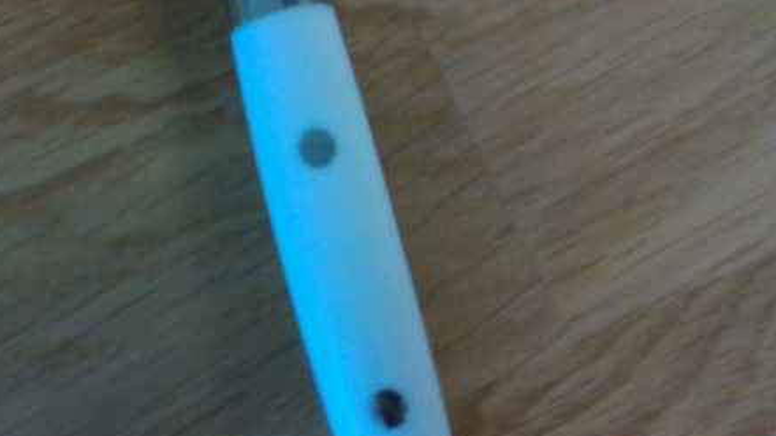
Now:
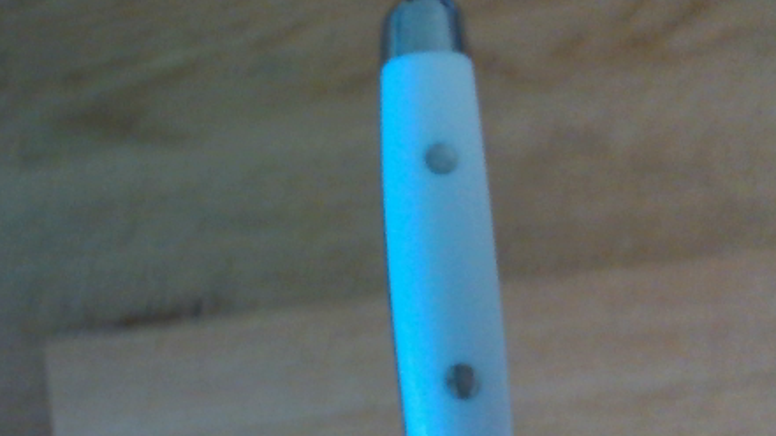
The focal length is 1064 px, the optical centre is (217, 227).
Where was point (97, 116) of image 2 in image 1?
out of view
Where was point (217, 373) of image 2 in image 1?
out of view
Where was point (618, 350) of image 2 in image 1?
out of view
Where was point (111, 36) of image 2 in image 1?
out of view
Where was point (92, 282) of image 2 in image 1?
out of view
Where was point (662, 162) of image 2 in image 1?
out of view
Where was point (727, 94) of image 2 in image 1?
out of view
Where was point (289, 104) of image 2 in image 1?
out of view
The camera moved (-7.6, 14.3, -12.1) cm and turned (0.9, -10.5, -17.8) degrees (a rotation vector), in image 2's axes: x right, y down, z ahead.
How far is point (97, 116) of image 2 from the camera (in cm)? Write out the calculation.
Match in image 1: out of view, so can't triangulate
Depth: about 31.1 cm
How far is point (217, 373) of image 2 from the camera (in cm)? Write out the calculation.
Match in image 1: out of view, so can't triangulate
Depth: about 29.4 cm
